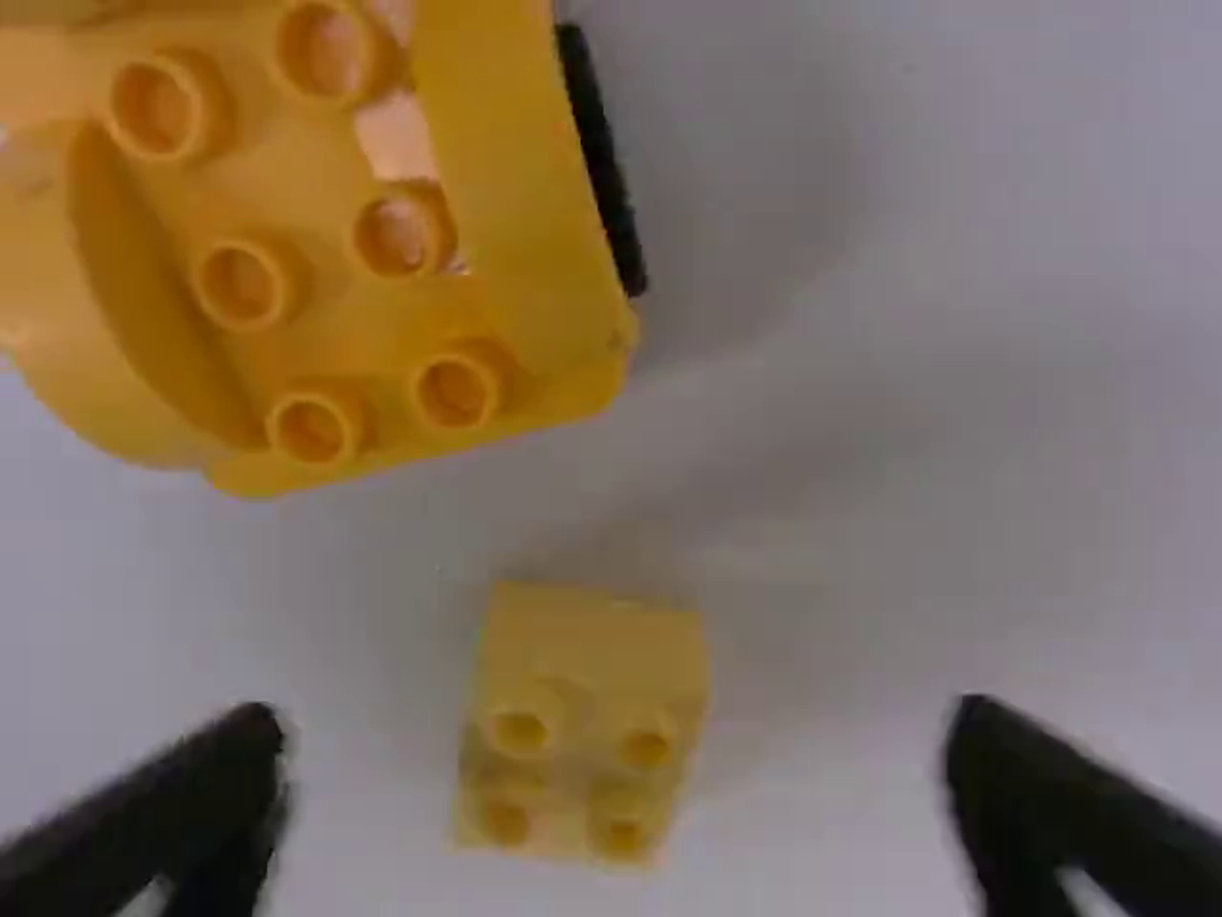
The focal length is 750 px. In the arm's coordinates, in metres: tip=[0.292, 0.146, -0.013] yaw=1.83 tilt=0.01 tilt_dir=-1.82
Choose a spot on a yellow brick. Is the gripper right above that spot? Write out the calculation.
Yellow brick: pixel (583, 715)
Spot straight below the gripper: (619, 722)
Error right in the picture ≈ -0.004 m
Error up in the picture ≈ 0.000 m
Picture right, in the arm's axes = (cos(yaw), sin(yaw)) = (cos(1.83), sin(1.83)) = (-0.256, 0.967)
Picture up, in the arm's axes = (-sin(yaw), cos(yaw)) = (-0.967, -0.256)
Move = error right * picture right + error up * picture up = -0.004 * (-0.256, 0.967) + 0.000 * (-0.967, -0.256) = (0.001, -0.004) m
Goal = tip + move = (0.292, 0.146) + (0.001, -0.004) = (0.293, 0.142) m
Distance to move = sqrt(0.001^2 + (-0.004)^2) = 0.004 m
Lined up (within 0.02 m)? 0.004 < 0.02, so yes
